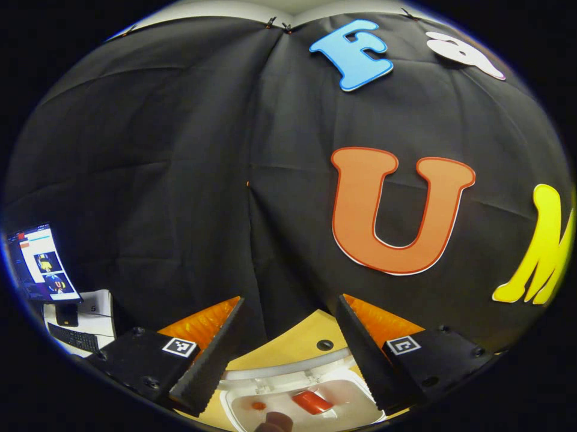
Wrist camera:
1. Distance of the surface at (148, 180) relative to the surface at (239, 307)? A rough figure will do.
52 cm
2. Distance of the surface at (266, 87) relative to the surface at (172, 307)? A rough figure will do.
91 cm
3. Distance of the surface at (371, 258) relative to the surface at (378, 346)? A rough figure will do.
32 cm
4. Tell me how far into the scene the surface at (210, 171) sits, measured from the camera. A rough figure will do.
53 cm
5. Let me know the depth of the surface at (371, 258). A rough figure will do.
36 cm
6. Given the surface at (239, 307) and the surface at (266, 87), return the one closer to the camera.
The surface at (239, 307)
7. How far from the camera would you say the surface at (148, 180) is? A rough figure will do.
44 cm
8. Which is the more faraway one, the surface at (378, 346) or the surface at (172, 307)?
The surface at (172, 307)
